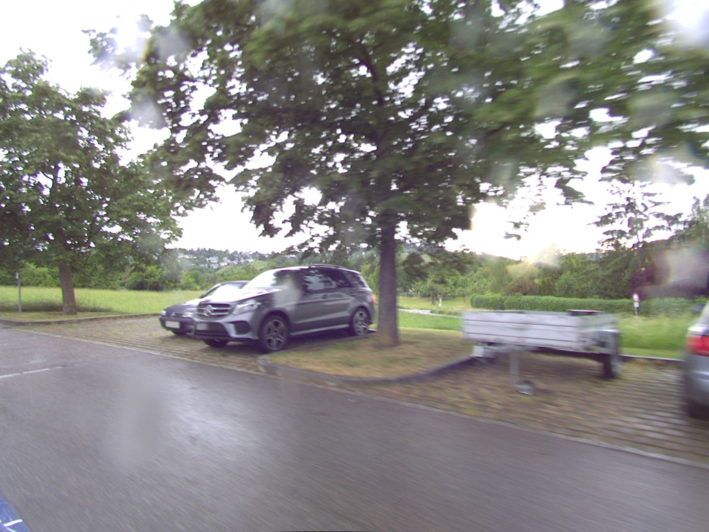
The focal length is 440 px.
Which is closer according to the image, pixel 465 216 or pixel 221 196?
pixel 465 216

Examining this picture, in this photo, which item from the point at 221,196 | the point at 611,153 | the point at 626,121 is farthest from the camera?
the point at 221,196

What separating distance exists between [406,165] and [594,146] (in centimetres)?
275

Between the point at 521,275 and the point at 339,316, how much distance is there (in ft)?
177

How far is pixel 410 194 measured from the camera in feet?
21.5

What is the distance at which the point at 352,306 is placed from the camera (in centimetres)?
1039

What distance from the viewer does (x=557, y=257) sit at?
54565mm

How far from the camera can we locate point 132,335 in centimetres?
1089

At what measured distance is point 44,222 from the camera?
48.6ft

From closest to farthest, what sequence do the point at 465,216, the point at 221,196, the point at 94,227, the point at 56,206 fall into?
1. the point at 465,216
2. the point at 221,196
3. the point at 56,206
4. the point at 94,227

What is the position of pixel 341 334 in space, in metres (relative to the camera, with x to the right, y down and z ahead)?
(-0.35, 1.68, 11.19)

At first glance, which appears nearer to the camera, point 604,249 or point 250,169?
point 250,169

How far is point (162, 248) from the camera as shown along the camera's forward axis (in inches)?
667

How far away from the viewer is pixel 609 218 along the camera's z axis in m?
43.0

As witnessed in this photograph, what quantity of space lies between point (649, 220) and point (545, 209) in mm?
38152

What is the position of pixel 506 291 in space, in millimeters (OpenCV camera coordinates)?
(20520, 3283, 61451)

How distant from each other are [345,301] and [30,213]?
15.5 meters

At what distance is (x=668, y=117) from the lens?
4.04m

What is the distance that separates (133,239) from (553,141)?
18.4m

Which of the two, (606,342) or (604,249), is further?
(604,249)

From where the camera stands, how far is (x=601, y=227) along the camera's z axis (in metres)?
43.2

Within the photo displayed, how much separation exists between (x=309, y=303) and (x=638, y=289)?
37184mm

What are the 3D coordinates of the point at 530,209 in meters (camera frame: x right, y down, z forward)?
(4.08, -1.28, 10.58)
